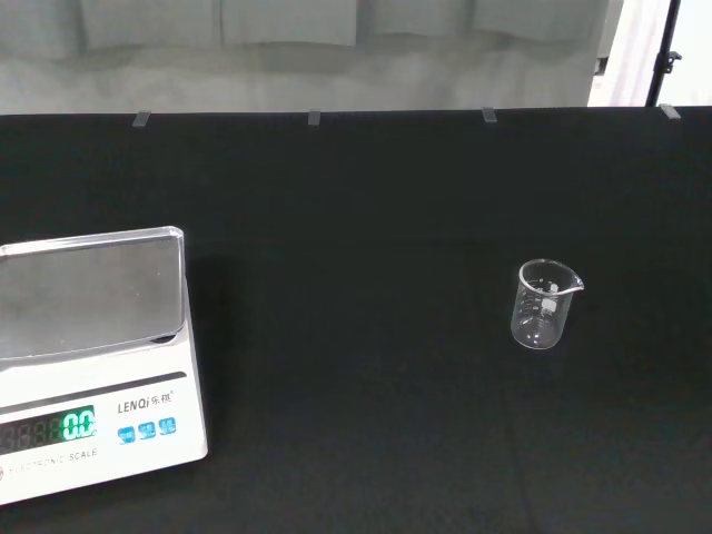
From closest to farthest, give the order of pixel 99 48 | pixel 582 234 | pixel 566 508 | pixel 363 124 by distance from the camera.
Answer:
pixel 566 508 → pixel 582 234 → pixel 363 124 → pixel 99 48

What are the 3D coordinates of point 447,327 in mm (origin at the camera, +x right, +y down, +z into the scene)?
(92, 62, 704)

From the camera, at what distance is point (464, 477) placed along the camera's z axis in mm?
570

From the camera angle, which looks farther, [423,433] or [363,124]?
[363,124]

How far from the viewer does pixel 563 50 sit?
1.375 metres

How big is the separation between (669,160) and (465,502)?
2.086 ft

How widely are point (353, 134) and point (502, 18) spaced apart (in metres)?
0.492

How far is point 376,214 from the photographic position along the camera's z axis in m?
0.857

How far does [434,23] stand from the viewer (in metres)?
1.303

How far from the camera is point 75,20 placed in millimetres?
1194

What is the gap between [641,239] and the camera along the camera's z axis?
0.822 m

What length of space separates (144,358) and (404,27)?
94.0cm

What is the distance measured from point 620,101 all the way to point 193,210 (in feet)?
3.707

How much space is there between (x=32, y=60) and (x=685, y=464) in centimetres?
124.5

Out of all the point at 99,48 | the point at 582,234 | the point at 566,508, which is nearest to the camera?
the point at 566,508

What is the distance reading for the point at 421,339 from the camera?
0.691 meters

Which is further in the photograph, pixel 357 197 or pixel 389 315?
pixel 357 197

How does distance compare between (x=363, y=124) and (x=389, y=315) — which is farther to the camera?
(x=363, y=124)

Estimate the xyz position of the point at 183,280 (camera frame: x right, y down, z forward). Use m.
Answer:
(-0.166, 0.012, 0.642)

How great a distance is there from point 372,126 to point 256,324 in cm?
44.1

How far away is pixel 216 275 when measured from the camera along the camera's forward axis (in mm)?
766

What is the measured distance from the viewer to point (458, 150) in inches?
38.39

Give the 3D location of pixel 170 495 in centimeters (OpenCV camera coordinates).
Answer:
(-15.3, 18.5, 55.6)
